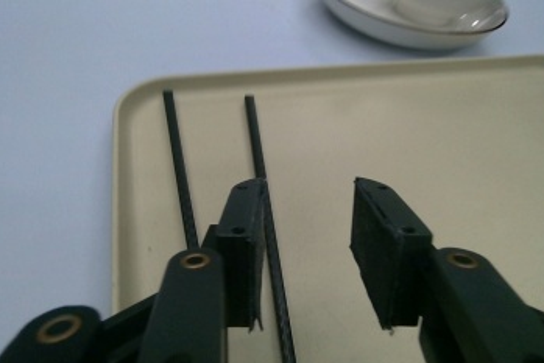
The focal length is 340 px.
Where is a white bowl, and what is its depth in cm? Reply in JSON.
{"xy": [420, 30], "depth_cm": 25.9}
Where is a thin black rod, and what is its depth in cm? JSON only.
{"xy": [287, 346], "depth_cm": 13.1}
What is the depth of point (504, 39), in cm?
34.3
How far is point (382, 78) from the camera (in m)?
0.26
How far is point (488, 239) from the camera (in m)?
0.18
